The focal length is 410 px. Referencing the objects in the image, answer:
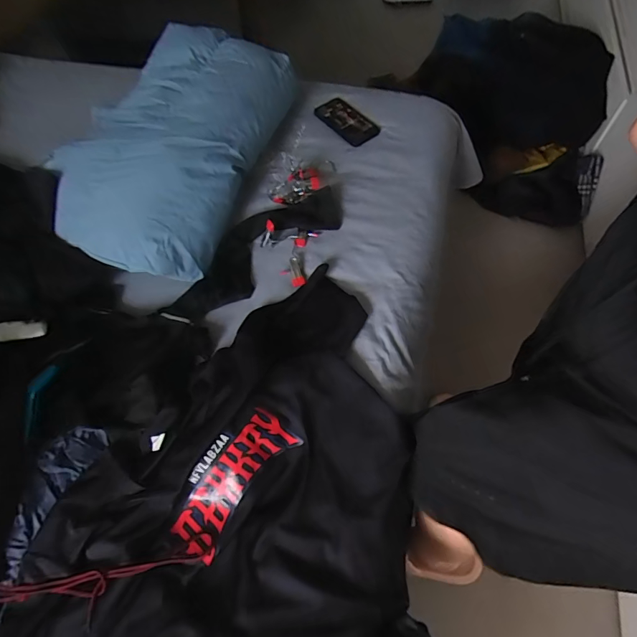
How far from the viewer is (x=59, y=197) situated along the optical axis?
695 millimetres

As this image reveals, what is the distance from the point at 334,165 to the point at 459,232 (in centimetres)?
59.8

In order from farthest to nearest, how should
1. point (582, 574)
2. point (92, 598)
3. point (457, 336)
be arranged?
1. point (457, 336)
2. point (92, 598)
3. point (582, 574)

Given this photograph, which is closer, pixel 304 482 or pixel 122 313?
pixel 304 482

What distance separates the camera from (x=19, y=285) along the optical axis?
2.182ft

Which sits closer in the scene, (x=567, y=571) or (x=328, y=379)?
(x=567, y=571)

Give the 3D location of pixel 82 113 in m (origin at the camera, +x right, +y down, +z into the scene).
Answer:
(-0.662, -0.575, 1.140)

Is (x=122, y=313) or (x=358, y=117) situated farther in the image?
(x=358, y=117)

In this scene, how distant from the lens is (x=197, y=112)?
757mm

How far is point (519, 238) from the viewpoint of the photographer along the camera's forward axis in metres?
1.32

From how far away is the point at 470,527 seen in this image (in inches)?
21.85

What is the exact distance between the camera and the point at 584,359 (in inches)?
15.01

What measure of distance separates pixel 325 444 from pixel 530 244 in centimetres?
105.1

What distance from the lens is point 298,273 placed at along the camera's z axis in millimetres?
761

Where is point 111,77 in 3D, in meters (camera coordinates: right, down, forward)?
(-0.560, -0.651, 1.099)

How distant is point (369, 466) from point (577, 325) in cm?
33.1

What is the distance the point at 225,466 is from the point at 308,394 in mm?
156

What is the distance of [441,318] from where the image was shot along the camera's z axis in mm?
1292

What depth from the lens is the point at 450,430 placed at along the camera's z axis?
1.751 feet

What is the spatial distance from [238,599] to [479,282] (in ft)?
3.52

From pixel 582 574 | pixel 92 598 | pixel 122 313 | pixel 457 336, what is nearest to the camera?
pixel 582 574

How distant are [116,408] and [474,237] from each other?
1.14 m

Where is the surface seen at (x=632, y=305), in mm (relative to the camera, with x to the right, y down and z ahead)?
(259, -10, 336)
